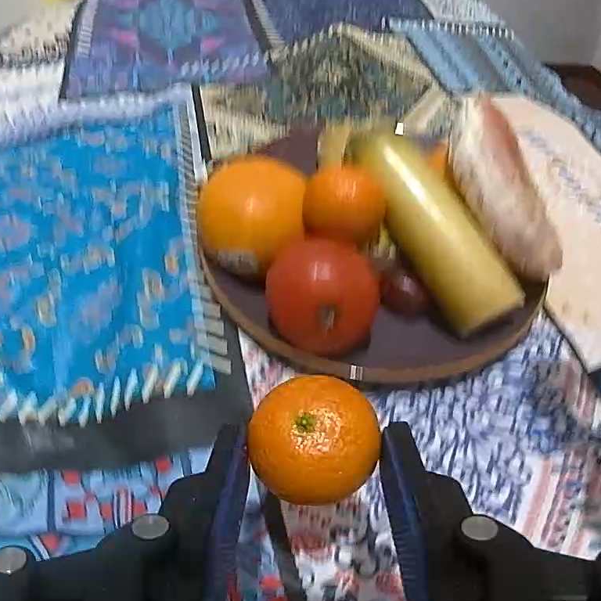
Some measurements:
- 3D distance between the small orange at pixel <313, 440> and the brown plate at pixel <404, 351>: 12.0 cm
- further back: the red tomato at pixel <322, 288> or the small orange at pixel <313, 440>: the red tomato
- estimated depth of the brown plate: 22.1 cm
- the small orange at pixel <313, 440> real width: 3.2 cm
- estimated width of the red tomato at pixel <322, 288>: 4.7 cm
